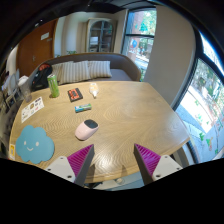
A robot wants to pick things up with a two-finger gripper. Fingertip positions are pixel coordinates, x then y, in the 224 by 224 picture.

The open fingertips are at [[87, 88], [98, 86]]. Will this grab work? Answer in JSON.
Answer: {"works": true}

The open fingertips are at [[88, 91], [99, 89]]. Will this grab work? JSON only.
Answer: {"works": true}

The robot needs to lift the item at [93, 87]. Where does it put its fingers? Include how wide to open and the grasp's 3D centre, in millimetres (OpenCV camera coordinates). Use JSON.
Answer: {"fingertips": [[88, 91], [99, 89]], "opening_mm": 79, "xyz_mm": [-118, -137, 553]}

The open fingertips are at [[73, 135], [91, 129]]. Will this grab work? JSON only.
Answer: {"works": false, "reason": "finger_hits_object"}

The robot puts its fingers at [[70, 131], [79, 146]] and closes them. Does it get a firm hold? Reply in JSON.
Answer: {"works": false, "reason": "misses"}

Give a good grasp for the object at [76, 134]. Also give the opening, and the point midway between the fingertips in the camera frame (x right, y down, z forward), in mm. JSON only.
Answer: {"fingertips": [[74, 131], [93, 136]], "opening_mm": 83, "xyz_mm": [-113, 89, 328]}

